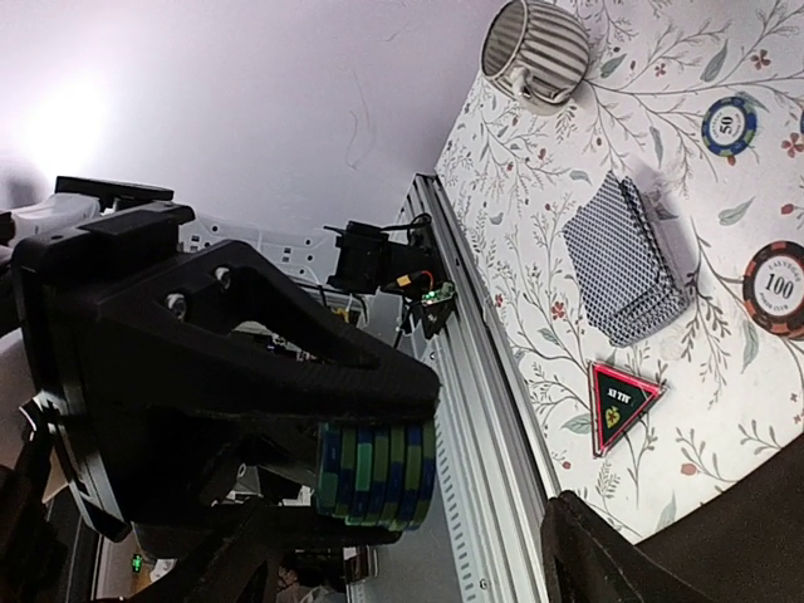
- Would the fingertips move past the striped mug at pixel (x=534, y=59) with the gripper advancing 0.61 m? Answer in JSON.
- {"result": true}
- The floral cloth at pixel (x=518, y=172) left of the jaws? Answer in JSON.
- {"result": false}
- Is the striped mug at pixel (x=534, y=59) located right of the jaws in this frame? Answer in JSON.
- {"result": true}
- Does the striped mug at pixel (x=534, y=59) need to move down or up in the image so that it reaches the floral cloth at pixel (x=518, y=172)? Answer in JSON.
- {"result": "down"}
